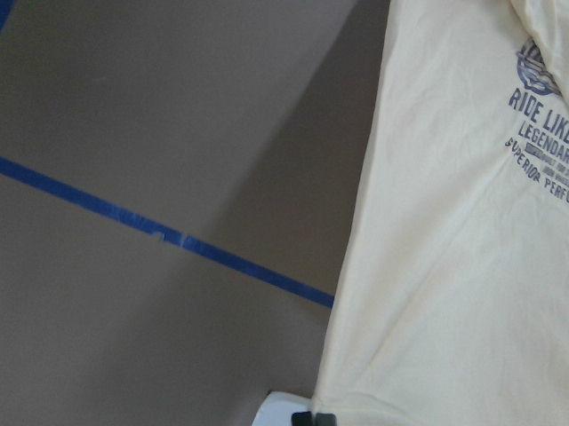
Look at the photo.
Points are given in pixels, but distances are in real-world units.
What is the distance between the point at (x=528, y=111) and the point at (x=435, y=81), measured point to point?
Answer:
Roughly 9.0 cm.
I'd like the distance from the camera to the point at (x=528, y=111).
Answer:
Roughly 33.2 cm.
am i right that the point at (x=435, y=81) is further from camera than the point at (x=40, y=212)
Answer:
Yes.
how far the point at (x=40, y=212) from the point at (x=84, y=333)
Answer:
Roughly 8.6 cm.
Camera-wise, the point at (x=42, y=29) or the point at (x=396, y=86), which is closer?
Answer:
The point at (x=42, y=29).
How far away does the point at (x=84, y=333) sit from the point where this was shot?
Answer:
Roughly 28.1 cm.
distance camera the point at (x=510, y=210)
Answer:
Roughly 33.6 cm.
